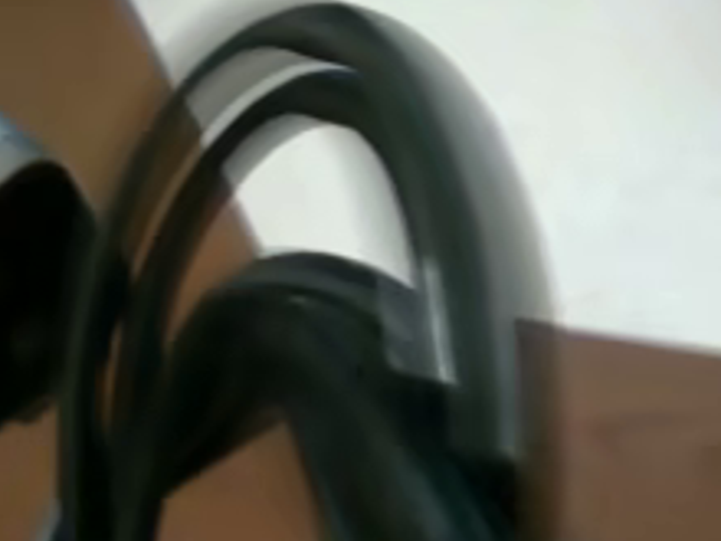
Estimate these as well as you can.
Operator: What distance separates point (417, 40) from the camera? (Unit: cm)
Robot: about 82.0cm
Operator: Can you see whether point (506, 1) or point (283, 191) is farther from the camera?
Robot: point (283, 191)
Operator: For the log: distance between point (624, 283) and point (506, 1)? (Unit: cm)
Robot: about 23.6cm
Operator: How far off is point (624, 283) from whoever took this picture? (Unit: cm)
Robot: about 81.8cm
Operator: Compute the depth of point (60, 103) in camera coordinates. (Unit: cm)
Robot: about 101.2cm
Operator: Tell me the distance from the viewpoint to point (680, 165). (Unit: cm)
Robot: about 71.3cm
